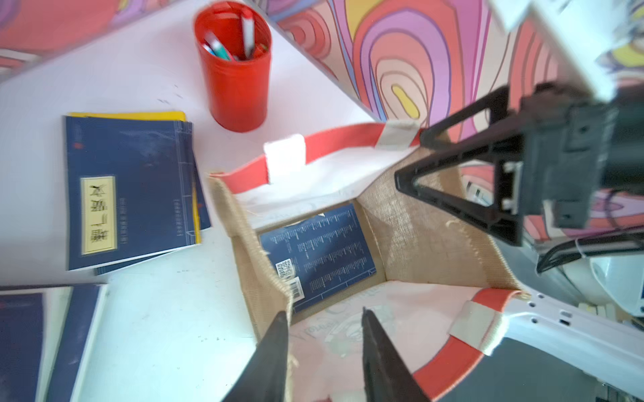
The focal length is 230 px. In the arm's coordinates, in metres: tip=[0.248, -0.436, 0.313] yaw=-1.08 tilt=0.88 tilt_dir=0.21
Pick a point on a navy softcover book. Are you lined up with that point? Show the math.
Navy softcover book: at (320, 250)
Spot straight below the gripper: (263, 299)
Offset right in the image ≈ 0.094 m
Offset up in the image ≈ 0.074 m
Image right, in the arm's axes = (cos(yaw), sin(yaw)) = (cos(-1.08), sin(-1.08)) = (0.471, -0.882)
Image up, in the arm's axes = (-sin(yaw), cos(yaw)) = (0.882, 0.471)
Move = offset right × image right + offset up × image up = 0.094 × (0.471, -0.882) + 0.074 × (0.882, 0.471) = (0.110, -0.048) m
Goal = tip + move = (0.248, -0.436) + (0.110, -0.048) = (0.358, -0.484) m
Length of the move = √(0.110² + (-0.048)²) = 0.120 m
Lined up (within 0.02 m)? 0.120 ≥ 0.02, so no
